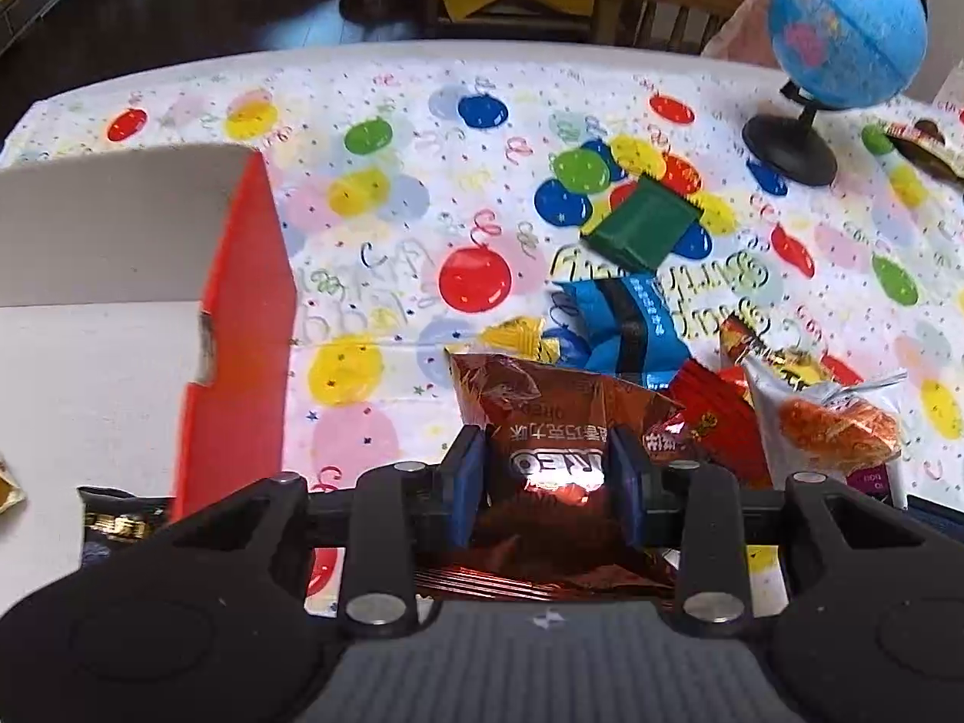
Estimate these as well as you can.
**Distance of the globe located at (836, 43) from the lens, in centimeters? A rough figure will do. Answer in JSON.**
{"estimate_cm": 35}

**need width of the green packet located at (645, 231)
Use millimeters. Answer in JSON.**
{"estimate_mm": 50}

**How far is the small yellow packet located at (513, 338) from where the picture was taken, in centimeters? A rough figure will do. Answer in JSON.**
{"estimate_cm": 27}

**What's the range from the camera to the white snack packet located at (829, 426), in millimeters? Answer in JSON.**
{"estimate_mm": 156}

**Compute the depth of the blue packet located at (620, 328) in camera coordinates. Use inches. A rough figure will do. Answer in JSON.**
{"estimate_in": 11}

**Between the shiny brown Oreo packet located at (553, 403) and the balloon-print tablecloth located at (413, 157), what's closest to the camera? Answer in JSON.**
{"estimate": "shiny brown Oreo packet"}

